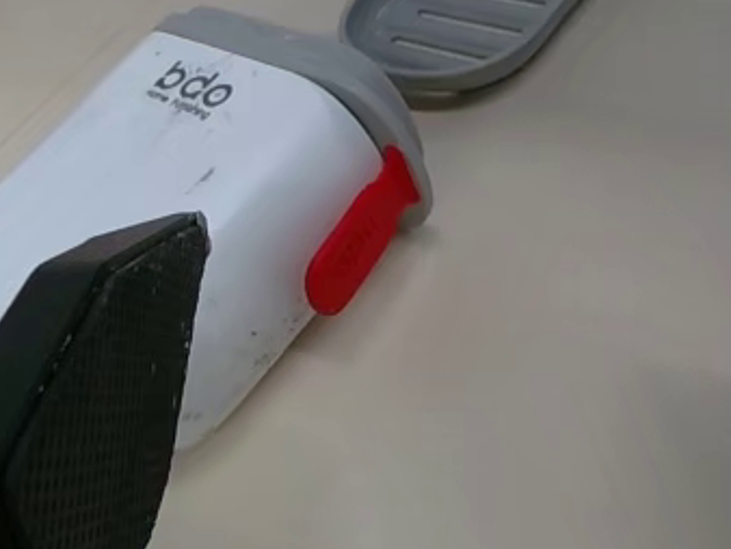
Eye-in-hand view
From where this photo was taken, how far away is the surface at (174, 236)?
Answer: 0.096 m
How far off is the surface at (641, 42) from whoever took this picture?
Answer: 0.188 m
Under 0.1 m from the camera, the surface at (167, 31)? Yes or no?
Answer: No
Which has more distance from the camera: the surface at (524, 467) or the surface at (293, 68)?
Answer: The surface at (293, 68)
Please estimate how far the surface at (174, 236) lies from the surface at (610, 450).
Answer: 0.075 m
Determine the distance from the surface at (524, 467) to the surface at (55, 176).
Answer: 0.099 m
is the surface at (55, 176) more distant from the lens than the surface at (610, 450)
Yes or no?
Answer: Yes
